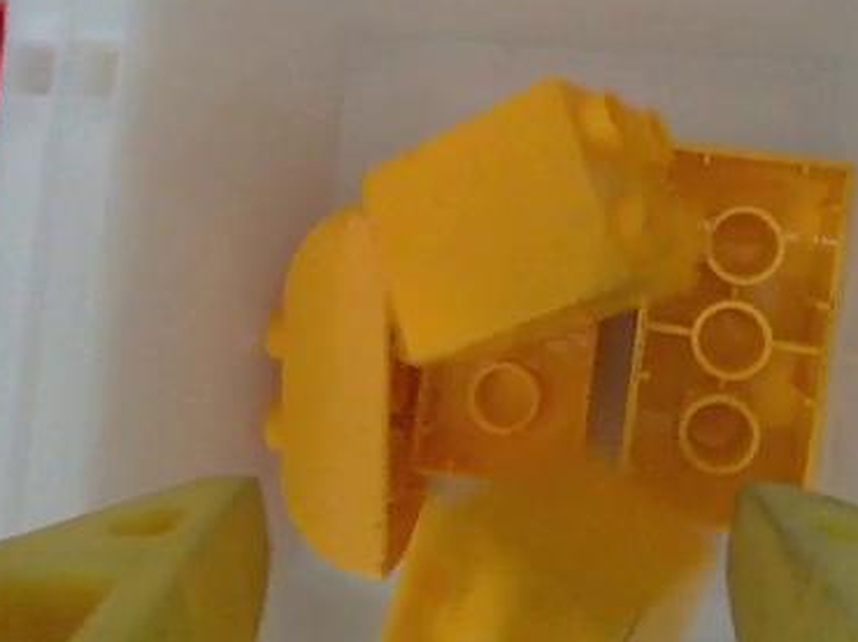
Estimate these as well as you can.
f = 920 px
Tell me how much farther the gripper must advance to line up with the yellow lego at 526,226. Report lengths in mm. 45mm
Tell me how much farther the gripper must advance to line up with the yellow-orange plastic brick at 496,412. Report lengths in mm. 56mm
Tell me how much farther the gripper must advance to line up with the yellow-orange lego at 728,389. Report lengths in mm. 52mm
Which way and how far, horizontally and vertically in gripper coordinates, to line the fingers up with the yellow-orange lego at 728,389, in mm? right: 38mm and down: 24mm
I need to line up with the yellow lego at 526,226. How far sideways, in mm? right: 4mm
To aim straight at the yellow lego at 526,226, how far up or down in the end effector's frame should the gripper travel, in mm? up: 11mm
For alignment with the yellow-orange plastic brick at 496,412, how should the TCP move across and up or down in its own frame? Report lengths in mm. left: 1mm and down: 32mm
